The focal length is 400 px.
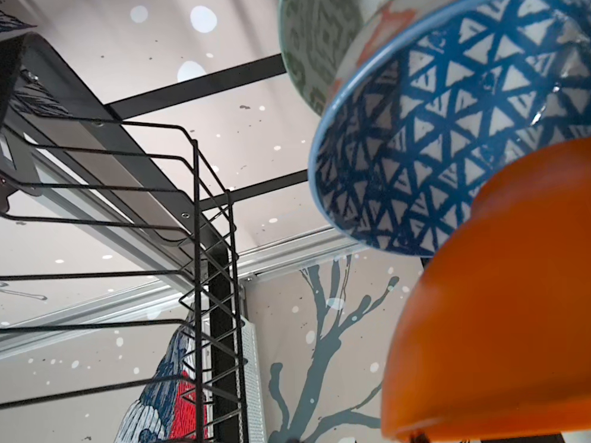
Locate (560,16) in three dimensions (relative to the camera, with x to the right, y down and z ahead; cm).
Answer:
(8.9, -6.4, 12.3)

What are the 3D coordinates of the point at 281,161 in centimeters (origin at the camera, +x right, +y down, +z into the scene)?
(-1.5, -7.3, 54.0)

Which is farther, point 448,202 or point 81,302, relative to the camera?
point 81,302

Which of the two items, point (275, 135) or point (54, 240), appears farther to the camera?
point (54, 240)

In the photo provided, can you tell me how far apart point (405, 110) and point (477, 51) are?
1.31 inches

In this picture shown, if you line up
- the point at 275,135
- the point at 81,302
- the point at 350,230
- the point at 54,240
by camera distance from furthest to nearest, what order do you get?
the point at 81,302 → the point at 54,240 → the point at 275,135 → the point at 350,230

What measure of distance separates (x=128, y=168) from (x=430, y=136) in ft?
0.663

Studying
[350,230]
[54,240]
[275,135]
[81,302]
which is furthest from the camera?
[81,302]

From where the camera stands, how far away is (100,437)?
681mm

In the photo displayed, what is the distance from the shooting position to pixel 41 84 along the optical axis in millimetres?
217

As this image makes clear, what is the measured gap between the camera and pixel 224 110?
0.463 metres

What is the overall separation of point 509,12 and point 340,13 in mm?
75

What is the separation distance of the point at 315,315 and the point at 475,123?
0.539 m

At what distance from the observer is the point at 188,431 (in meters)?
0.645

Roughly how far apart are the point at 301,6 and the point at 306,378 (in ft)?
1.853

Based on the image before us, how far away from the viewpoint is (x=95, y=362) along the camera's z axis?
73.8 centimetres

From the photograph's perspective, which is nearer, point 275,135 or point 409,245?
point 409,245

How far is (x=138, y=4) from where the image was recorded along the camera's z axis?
1.179ft

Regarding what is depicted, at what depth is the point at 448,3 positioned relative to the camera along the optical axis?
0.263 feet

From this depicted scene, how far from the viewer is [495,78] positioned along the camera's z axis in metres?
0.150

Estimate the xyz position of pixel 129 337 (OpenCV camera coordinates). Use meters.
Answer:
(-0.279, 0.189, 0.739)

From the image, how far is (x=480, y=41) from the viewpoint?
139 millimetres

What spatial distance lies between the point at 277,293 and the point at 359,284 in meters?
0.142
